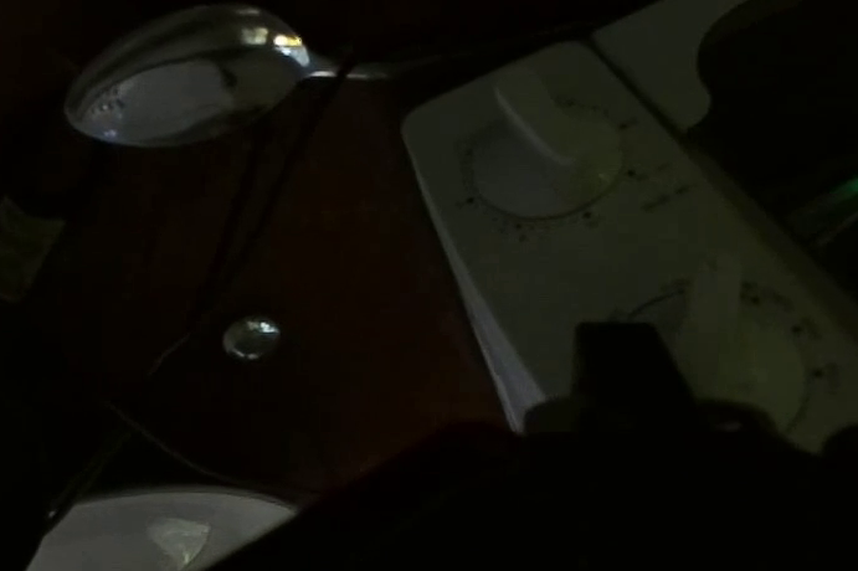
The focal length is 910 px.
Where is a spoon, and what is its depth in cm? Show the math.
Pixel: (185, 80)
Edges: (78, 130), (291, 28)
Size in the image = √((291 − 78)² + (130 − 28)²) = 236 px
True size ≈ 5.9 cm
Distance from the camera = focal length × true size ÷ size in the image = 910 × 5.9 ÷ 236 = 22.8 cm
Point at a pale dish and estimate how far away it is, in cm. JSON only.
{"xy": [142, 570], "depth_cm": 40.2}
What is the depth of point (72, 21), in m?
0.231
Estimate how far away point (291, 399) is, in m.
0.368
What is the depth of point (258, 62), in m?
0.235
